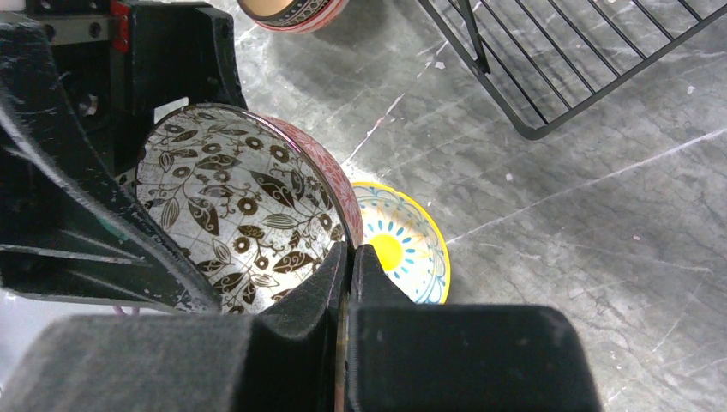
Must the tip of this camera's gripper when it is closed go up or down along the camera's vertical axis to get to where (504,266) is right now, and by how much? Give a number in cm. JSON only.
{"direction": "down", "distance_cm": 3.2}

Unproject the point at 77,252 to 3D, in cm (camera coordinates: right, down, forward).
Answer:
(-11.1, 1.8, 14.0)

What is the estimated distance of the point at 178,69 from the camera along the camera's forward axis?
192 mm

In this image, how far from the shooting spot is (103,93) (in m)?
0.166

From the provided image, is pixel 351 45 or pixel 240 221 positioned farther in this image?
pixel 351 45

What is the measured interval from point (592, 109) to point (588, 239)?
0.321 feet

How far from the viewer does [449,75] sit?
0.315 metres

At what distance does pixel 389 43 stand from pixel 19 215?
0.289m

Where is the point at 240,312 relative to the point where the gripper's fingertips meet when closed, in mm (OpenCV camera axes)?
(-63, 38, 47)

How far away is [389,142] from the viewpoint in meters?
0.336

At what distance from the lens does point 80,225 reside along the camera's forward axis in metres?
0.141

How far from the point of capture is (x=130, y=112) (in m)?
0.176

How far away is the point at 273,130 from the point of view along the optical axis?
0.484ft

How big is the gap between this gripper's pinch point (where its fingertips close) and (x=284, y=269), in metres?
0.072

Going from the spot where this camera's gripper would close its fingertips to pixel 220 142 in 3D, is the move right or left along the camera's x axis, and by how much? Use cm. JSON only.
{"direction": "left", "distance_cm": 6.4}

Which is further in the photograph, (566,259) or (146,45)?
(566,259)

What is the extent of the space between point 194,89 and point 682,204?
0.326 meters

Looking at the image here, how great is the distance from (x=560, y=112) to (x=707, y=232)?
0.127 m

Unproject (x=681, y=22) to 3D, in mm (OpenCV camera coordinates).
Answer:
(217, -126, 256)

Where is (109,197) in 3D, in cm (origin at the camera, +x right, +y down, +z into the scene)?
(-9.2, -0.2, 13.0)

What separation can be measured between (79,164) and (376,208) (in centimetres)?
21.0

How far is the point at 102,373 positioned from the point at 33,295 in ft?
0.528

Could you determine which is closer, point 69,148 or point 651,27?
point 69,148

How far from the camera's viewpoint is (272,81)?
382 millimetres

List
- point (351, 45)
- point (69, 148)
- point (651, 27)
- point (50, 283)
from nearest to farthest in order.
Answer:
point (69, 148), point (50, 283), point (651, 27), point (351, 45)

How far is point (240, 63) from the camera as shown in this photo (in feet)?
1.302

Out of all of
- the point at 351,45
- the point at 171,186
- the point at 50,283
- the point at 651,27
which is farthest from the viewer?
the point at 351,45
